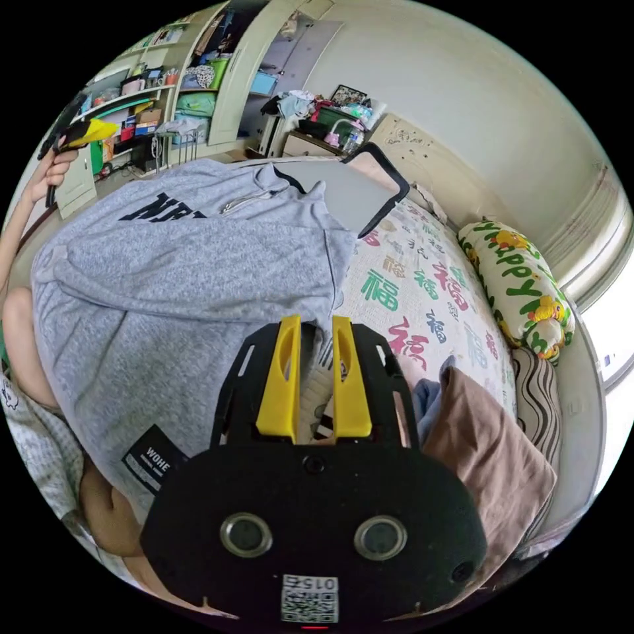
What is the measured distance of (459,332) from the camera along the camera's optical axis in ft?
1.666

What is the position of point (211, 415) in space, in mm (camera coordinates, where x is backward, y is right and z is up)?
(-181, -125, -113)

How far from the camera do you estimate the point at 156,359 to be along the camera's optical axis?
17.8 cm

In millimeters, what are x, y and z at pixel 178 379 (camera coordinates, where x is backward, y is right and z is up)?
(-183, -168, -72)

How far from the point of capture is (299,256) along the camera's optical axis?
35.3cm

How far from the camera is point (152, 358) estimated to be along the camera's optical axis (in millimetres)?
176

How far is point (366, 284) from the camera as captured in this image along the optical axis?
0.426 metres

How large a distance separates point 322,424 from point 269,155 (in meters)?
2.425

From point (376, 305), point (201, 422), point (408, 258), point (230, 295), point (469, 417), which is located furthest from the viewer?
point (408, 258)

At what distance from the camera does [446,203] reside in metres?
1.478

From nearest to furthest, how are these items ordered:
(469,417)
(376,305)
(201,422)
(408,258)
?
(469,417) → (201,422) → (376,305) → (408,258)

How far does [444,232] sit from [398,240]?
1.023 metres

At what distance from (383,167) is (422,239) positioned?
887 millimetres

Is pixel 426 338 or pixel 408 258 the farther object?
pixel 408 258

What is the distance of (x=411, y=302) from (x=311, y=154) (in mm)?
1778

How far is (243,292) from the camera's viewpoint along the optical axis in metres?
0.272

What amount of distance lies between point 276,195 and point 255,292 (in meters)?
0.350

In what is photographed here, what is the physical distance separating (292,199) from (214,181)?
0.234 m

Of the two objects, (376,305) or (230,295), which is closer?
(230,295)

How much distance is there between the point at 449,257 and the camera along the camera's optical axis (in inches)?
34.48

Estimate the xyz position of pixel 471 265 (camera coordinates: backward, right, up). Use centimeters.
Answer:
(-113.6, 123.3, 43.7)

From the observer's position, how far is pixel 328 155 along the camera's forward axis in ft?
4.269

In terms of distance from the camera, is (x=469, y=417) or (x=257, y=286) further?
(x=257, y=286)
